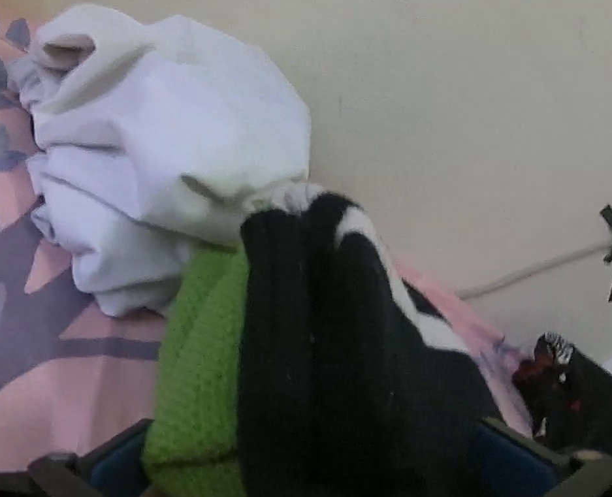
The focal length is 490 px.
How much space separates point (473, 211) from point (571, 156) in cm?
14.1

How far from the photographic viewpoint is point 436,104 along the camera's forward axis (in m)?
0.442

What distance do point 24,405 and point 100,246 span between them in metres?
0.069

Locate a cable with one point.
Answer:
(528, 271)

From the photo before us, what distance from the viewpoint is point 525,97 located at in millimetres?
447

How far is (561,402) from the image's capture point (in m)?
0.492

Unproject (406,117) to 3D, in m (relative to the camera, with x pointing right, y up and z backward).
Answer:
(0.095, 0.128, -0.447)

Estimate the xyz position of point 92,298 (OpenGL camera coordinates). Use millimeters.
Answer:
(-88, -19, -185)

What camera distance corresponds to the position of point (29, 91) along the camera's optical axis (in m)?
0.236

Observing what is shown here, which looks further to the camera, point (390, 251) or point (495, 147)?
point (390, 251)

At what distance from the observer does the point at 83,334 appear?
16.9 cm

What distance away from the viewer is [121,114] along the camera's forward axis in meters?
0.188

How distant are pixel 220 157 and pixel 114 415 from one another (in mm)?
109

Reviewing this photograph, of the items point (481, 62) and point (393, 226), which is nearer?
point (481, 62)

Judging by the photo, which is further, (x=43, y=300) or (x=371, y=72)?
(x=371, y=72)

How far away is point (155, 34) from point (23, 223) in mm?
151

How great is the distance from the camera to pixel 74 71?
204 mm

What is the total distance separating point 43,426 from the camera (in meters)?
0.127
